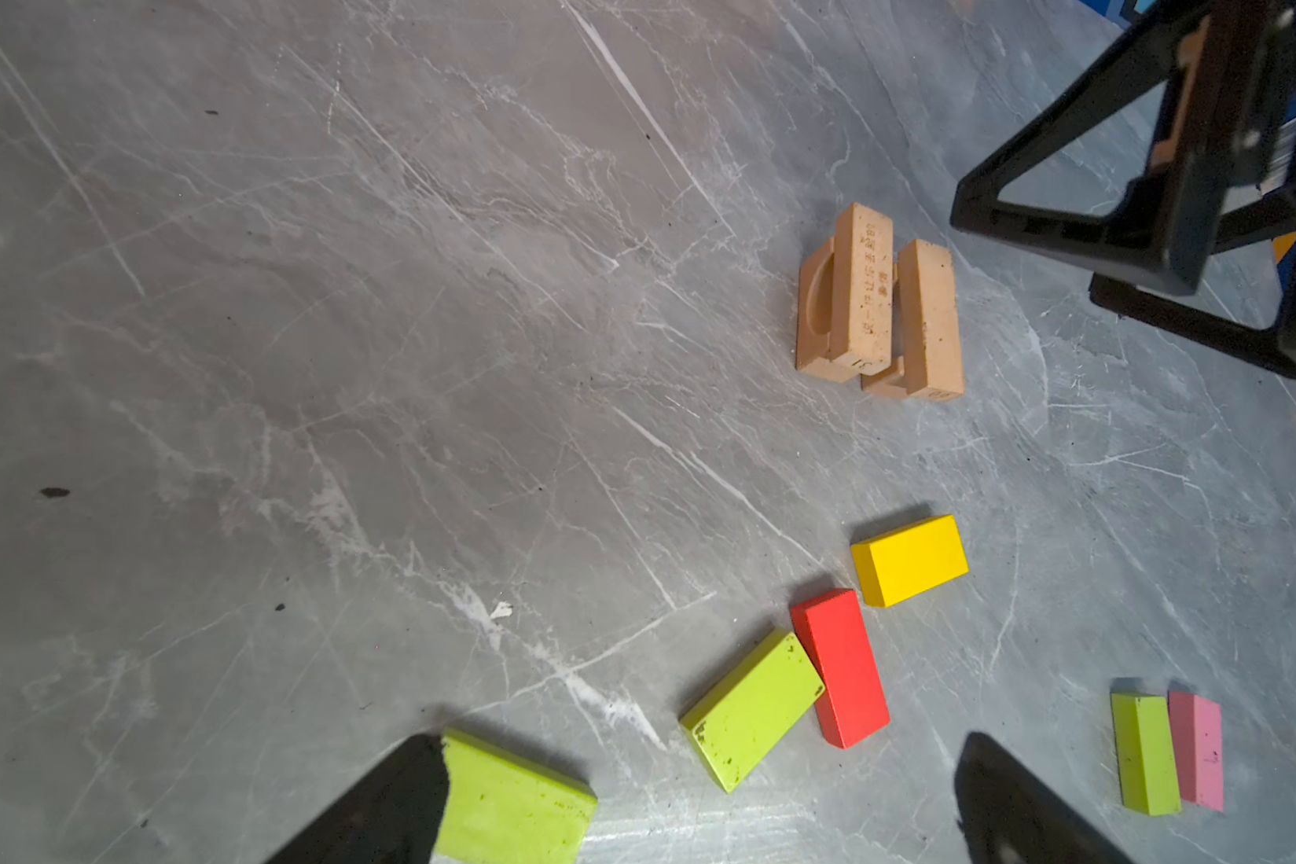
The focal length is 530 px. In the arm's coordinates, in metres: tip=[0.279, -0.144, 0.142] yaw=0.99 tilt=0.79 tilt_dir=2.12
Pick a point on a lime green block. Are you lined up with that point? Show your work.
Lime green block: at (518, 814)
Where the gripper would land if it went straight down: (566, 674)
Gap right in the picture ~ -0.017 m
Gap up in the picture ~ -0.040 m
Picture right, in the arm's axes = (cos(yaw), sin(yaw)) = (cos(0.99), sin(0.99)) = (0.549, 0.836)
Picture up, in the arm's axes = (-sin(yaw), cos(yaw)) = (-0.836, 0.549)
Move = gap right * picture right + gap up * picture up = -0.017 * (0.549, 0.836) + (-0.040) * (-0.836, 0.549) = (0.024, -0.036) m
Target = tip + move = (0.279, -0.144) + (0.024, -0.036) = (0.303, -0.180) m
Distance to move = sqrt(0.024**2 + (-0.036)**2) = 0.043 m
Lined up (within 0.02 m)? 0.043 >= 0.02, so no
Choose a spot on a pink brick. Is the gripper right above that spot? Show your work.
Pink brick: at (1194, 712)
Where the gripper would land if it went straight down: (566, 674)
Gap right in the picture ~ 0.389 m
Gap up in the picture ~ -0.042 m
Picture right, in the arm's axes = (cos(yaw), sin(yaw)) = (cos(0.99), sin(0.99)) = (0.549, 0.836)
Picture up, in the arm's axes = (-sin(yaw), cos(yaw)) = (-0.836, 0.549)
Move = gap right * picture right + gap up * picture up = 0.389 * (0.549, 0.836) + (-0.042) * (-0.836, 0.549) = (0.249, 0.302) m
Target = tip + move = (0.279, -0.144) + (0.249, 0.302) = (0.528, 0.158) m
Distance to move = sqrt(0.249**2 + 0.302**2) = 0.391 m
Lined up (within 0.02 m)? 0.391 >= 0.02, so no
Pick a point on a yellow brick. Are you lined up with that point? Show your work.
Yellow brick: at (916, 558)
Where the gripper would land if it went straight down: (566, 674)
Gap right in the picture ~ 0.170 m
Gap up in the picture ~ 0.045 m
Picture right, in the arm's axes = (cos(yaw), sin(yaw)) = (cos(0.99), sin(0.99)) = (0.549, 0.836)
Picture up, in the arm's axes = (-sin(yaw), cos(yaw)) = (-0.836, 0.549)
Move = gap right * picture right + gap up * picture up = 0.170 * (0.549, 0.836) + 0.045 * (-0.836, 0.549) = (0.056, 0.167) m
Target = tip + move = (0.279, -0.144) + (0.056, 0.167) = (0.335, 0.023) m
Distance to move = sqrt(0.056**2 + 0.167**2) = 0.176 m
Lined up (within 0.02 m)? 0.176 >= 0.02, so no
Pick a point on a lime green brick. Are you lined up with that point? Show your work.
Lime green brick: at (1141, 718)
Where the gripper would land if it went straight down: (566, 674)
Gap right in the picture ~ 0.337 m
Gap up in the picture ~ -0.041 m
Picture right, in the arm's axes = (cos(yaw), sin(yaw)) = (cos(0.99), sin(0.99)) = (0.549, 0.836)
Picture up, in the arm's axes = (-sin(yaw), cos(yaw)) = (-0.836, 0.549)
Move = gap right * picture right + gap up * picture up = 0.337 * (0.549, 0.836) + (-0.041) * (-0.836, 0.549) = (0.219, 0.259) m
Target = tip + move = (0.279, -0.144) + (0.219, 0.259) = (0.498, 0.115) m
Distance to move = sqrt(0.219**2 + 0.259**2) = 0.339 m
Lined up (within 0.02 m)? 0.339 >= 0.02, so no
